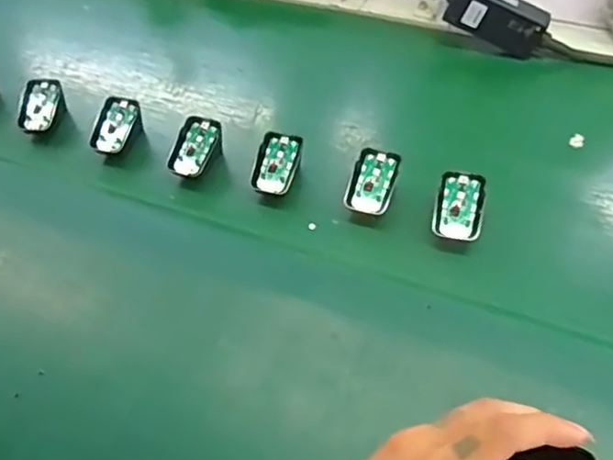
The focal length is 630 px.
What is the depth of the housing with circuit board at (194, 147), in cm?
68.1
